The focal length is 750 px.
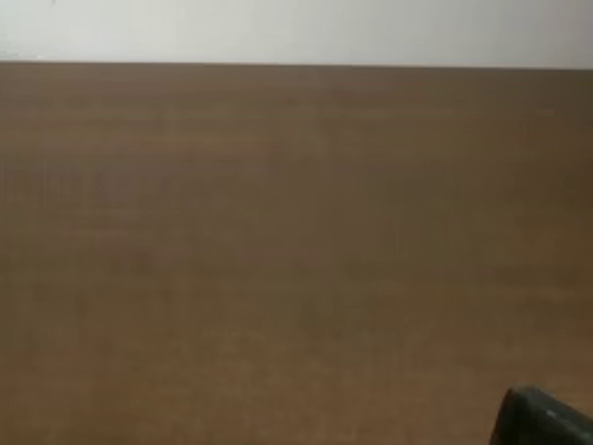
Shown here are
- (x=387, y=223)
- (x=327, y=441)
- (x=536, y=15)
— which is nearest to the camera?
(x=327, y=441)

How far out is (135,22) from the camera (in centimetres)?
59.5

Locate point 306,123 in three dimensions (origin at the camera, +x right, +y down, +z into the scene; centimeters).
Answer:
(0.6, -7.0, 54.5)

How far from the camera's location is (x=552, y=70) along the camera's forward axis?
2.196ft

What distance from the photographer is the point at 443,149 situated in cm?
53.5

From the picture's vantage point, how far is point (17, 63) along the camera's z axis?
58.7 centimetres

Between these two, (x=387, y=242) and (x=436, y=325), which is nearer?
(x=436, y=325)

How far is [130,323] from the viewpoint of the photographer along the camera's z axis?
0.35 meters

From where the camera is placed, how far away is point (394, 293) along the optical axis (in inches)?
15.71

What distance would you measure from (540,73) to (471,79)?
0.06 m

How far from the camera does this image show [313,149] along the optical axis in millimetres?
516

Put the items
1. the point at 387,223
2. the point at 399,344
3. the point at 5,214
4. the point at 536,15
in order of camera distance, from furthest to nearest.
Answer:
the point at 536,15
the point at 387,223
the point at 5,214
the point at 399,344

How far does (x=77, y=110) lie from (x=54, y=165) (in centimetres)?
8.3

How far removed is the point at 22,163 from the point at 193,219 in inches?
4.90

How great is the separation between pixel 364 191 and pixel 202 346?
0.17 meters

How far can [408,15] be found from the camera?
2.072ft

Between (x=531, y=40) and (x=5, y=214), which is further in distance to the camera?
(x=531, y=40)

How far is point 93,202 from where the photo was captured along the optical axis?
0.43m

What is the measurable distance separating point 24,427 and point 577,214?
0.34 meters

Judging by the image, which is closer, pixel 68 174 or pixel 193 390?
pixel 193 390

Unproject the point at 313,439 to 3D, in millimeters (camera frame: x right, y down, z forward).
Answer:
(5, 85, 316)

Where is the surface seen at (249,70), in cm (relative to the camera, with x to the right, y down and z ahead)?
(-3.9, -12.4, 61.5)

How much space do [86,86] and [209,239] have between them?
0.711ft
